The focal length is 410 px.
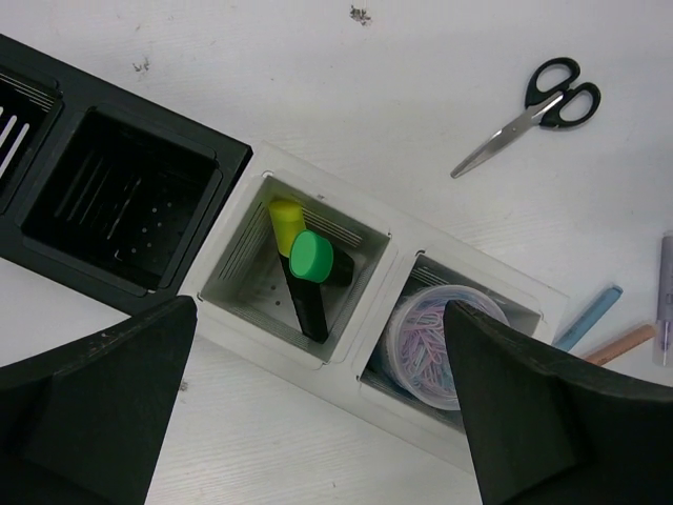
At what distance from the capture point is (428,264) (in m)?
0.22

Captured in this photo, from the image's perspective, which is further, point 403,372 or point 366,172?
point 366,172

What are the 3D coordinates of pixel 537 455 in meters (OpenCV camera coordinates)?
(0.041, 0.039, 0.082)

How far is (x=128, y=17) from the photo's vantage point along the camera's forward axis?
1.169 feet

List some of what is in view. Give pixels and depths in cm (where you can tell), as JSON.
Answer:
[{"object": "white boxes", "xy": [391, 238], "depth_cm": 21.5}, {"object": "clear jar", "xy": [436, 338]}]

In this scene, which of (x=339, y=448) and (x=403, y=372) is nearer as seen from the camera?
(x=403, y=372)

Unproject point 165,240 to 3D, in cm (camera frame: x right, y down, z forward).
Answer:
(-12.8, -1.4, 31.5)

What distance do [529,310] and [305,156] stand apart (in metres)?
0.22

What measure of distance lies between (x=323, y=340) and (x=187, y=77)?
9.96 inches

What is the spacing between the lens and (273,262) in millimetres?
316

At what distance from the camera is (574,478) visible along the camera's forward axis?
0.07 metres

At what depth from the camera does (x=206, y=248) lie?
209 millimetres

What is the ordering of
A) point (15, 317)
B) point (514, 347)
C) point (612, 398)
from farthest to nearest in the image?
point (15, 317) → point (514, 347) → point (612, 398)

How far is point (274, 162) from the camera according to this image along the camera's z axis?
0.22 metres

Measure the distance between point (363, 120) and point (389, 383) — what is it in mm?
234

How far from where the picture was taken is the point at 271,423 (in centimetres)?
32.5

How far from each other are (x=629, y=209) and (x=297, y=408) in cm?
33.9

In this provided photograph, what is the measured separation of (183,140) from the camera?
0.707 ft
